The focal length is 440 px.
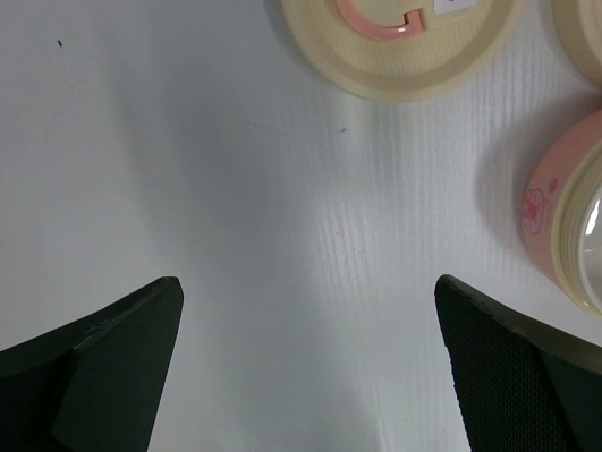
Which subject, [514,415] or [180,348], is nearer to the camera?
[514,415]

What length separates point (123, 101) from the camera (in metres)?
0.233

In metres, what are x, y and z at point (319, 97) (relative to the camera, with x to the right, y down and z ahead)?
(0.009, -0.067, 0.232)

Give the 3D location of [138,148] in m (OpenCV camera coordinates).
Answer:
(-0.088, -0.042, 0.241)

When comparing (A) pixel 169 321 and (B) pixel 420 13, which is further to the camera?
(B) pixel 420 13

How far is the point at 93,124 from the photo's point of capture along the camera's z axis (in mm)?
236

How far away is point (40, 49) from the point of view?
0.224 meters

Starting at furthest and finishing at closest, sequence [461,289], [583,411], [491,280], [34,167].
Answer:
[491,280]
[34,167]
[461,289]
[583,411]

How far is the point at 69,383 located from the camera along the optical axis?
81mm

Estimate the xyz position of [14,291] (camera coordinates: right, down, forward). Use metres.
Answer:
(-0.175, 0.040, 0.268)

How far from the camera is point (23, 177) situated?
0.805 ft

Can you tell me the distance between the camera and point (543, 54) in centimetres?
22.6

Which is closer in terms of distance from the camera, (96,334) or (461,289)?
(96,334)

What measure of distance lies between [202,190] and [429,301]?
0.496ft

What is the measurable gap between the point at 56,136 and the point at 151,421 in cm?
18.0

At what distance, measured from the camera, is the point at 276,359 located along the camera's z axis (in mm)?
284

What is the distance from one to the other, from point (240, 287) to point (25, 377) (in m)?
0.198

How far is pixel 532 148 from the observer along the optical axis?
24.1 centimetres

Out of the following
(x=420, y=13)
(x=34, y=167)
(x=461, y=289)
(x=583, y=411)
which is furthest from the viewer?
(x=34, y=167)

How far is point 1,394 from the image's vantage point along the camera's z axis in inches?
2.52

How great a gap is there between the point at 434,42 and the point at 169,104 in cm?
13.7

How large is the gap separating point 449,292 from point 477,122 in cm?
13.7

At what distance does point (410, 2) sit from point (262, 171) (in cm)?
11.1
